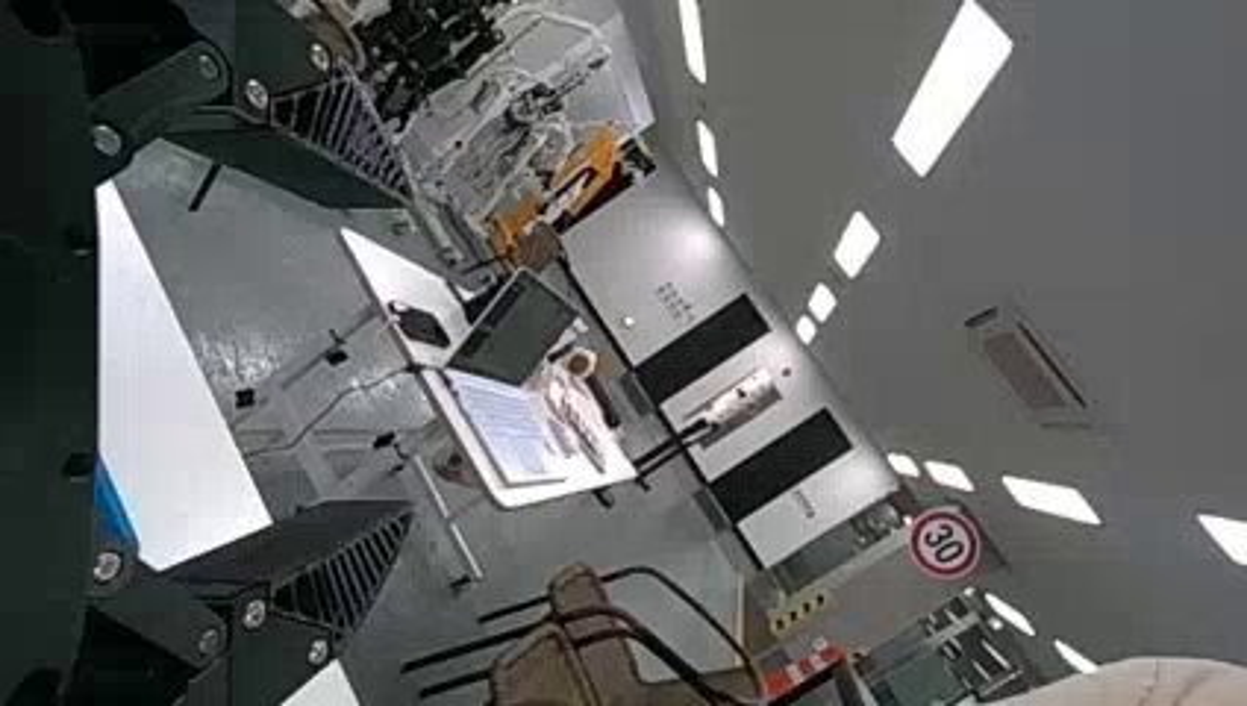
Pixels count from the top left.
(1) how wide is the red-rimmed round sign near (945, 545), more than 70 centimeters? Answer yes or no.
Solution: no
